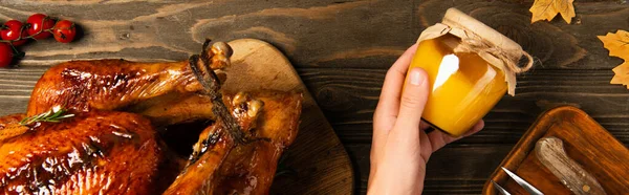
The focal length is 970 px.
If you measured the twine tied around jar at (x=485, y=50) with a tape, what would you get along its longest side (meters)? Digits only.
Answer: 0.097
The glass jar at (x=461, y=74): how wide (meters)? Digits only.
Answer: 0.100
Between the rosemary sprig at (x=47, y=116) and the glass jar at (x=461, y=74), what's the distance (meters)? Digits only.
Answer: 0.402
